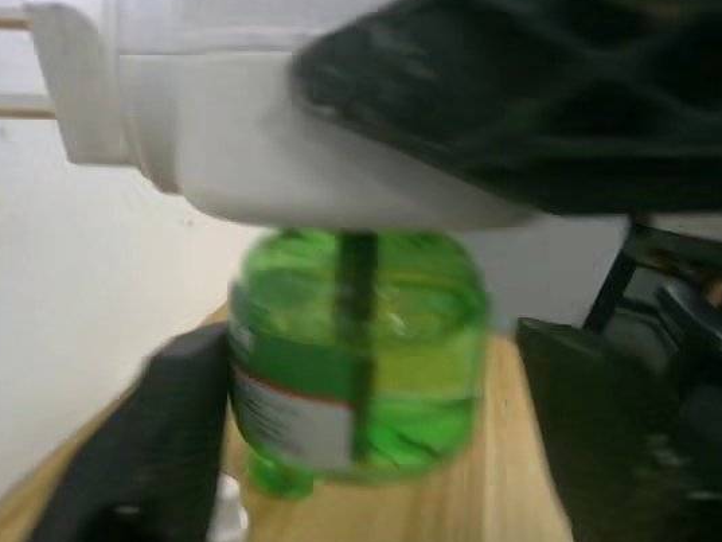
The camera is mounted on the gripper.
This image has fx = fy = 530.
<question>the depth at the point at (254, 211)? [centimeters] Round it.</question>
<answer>6 centimeters</answer>
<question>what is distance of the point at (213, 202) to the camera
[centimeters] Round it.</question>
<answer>6 centimeters</answer>
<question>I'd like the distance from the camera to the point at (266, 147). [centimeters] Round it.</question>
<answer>6 centimeters</answer>
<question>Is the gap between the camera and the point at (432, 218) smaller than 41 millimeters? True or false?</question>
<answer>false</answer>
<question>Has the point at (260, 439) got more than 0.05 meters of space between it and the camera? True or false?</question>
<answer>true</answer>
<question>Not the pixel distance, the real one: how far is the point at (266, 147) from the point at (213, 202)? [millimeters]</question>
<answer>11 millimeters</answer>
